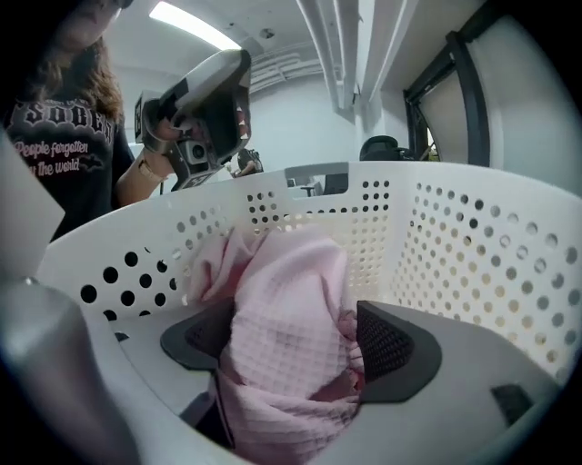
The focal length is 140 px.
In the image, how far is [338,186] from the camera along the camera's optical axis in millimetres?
1984

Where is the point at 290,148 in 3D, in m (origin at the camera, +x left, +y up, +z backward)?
(0.016, 1.643, -2.337)

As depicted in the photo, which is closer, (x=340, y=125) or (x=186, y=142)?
(x=186, y=142)

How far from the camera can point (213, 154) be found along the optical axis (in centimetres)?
16.9

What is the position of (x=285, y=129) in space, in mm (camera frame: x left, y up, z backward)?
(101, 1991, -2199)

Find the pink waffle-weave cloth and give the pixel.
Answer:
(291,309)

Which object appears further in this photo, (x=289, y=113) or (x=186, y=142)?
(x=289, y=113)

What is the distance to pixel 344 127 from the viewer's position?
190.2 centimetres

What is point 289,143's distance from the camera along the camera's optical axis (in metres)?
2.306

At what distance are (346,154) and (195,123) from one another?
2.571 m

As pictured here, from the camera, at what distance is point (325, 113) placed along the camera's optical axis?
6.191ft

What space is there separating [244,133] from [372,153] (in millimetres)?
575

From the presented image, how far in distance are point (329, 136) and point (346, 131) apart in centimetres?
31.3

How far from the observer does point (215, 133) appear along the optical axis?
147 mm

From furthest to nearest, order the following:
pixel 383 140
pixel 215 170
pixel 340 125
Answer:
pixel 340 125, pixel 383 140, pixel 215 170

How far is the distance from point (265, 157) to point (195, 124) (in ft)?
9.350

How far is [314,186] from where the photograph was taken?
2208mm

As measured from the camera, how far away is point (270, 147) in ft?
7.987
